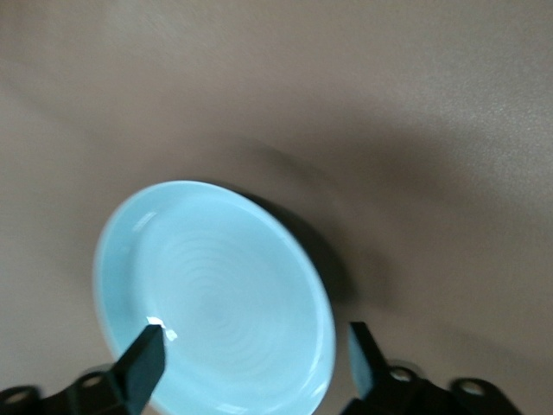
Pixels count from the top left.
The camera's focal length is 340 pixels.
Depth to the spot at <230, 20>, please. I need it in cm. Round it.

About 20 cm.

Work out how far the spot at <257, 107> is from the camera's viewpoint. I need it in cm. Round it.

About 20 cm.

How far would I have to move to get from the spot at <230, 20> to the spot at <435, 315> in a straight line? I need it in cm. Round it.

About 21 cm.

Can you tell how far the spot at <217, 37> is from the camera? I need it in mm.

About 201 mm.

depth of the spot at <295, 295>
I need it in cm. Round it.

About 21 cm.

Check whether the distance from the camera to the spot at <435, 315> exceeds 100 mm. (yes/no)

Yes.

